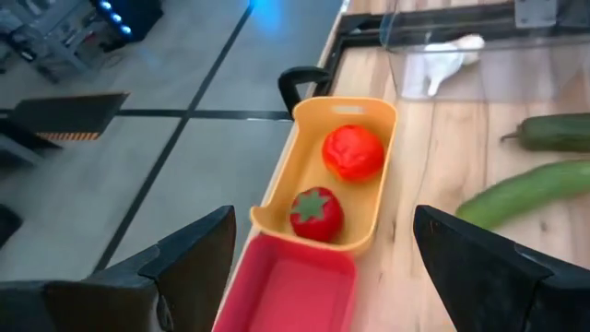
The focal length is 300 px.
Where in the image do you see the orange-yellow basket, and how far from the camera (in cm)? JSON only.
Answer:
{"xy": [278, 186], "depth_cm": 39.8}

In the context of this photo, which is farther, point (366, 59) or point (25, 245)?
point (25, 245)

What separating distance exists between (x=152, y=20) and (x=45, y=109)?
1.33 metres

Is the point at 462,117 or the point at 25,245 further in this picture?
the point at 25,245

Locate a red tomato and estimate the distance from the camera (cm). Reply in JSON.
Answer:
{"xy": [316, 214], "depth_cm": 34.1}

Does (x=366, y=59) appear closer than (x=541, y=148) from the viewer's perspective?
No

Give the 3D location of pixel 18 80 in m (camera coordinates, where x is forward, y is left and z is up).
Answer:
(3.266, 3.080, 0.978)

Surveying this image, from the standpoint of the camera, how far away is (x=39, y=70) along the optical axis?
3108 mm

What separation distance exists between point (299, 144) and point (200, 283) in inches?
14.40

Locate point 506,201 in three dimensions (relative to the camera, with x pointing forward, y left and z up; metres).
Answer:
(0.312, -0.220, -0.034)

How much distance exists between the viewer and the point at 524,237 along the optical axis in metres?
0.32

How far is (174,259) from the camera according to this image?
0.07m

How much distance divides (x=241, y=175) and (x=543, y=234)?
4.612ft

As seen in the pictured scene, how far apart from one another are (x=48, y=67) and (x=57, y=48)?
2.087 ft

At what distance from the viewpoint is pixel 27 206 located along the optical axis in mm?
2016

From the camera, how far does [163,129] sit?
2029 millimetres

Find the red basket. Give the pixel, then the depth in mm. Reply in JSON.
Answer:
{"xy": [295, 286], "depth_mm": 365}

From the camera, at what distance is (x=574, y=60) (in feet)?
1.37

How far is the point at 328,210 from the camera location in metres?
0.34

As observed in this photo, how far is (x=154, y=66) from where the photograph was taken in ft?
8.43
